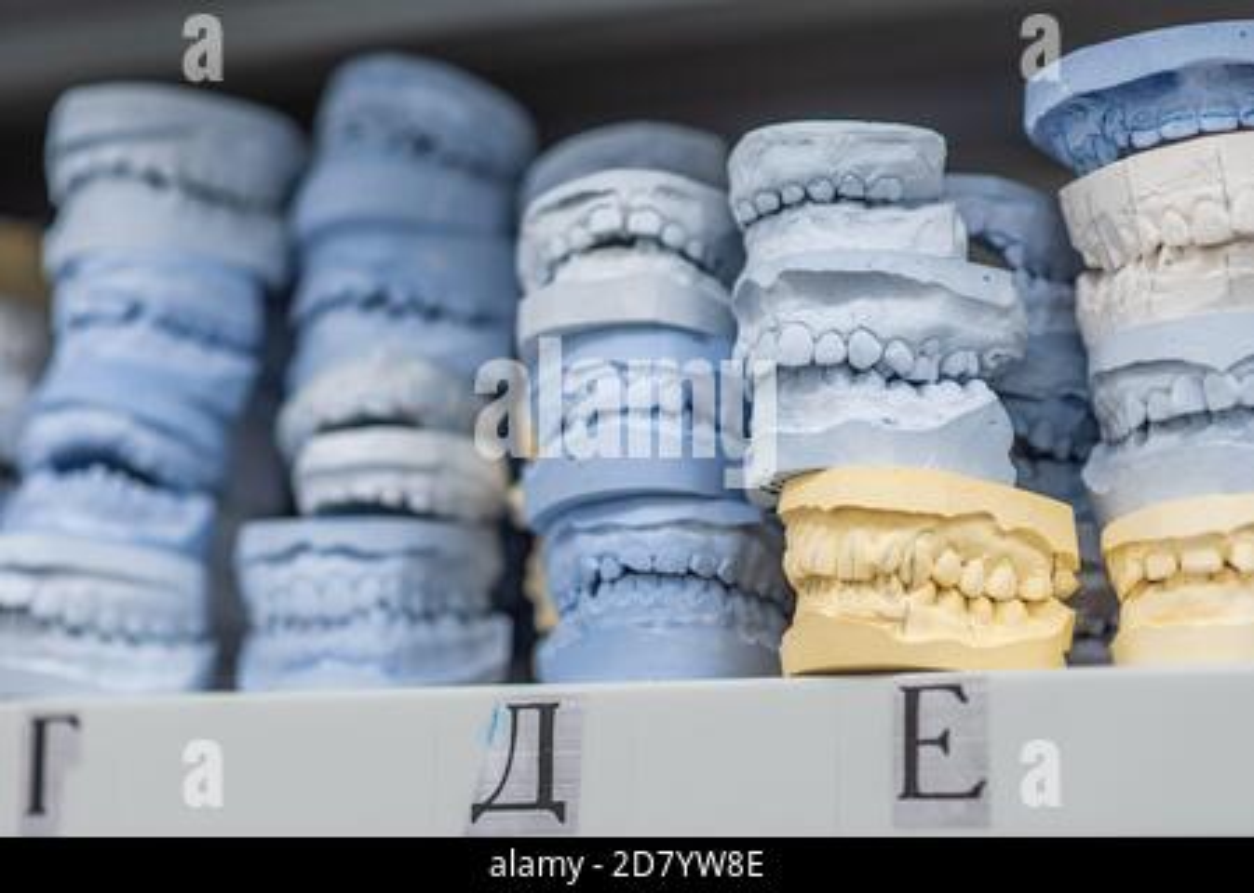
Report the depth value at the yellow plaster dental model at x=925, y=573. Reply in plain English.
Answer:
Roughly 84.6 centimeters.
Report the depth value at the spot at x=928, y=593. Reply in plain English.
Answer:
Roughly 84.8 centimeters.
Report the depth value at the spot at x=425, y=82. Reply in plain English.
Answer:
Roughly 101.9 centimeters.
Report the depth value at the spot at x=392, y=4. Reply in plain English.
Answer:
Roughly 109.2 centimeters.
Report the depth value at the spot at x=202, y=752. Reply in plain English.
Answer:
Roughly 90.5 centimeters.
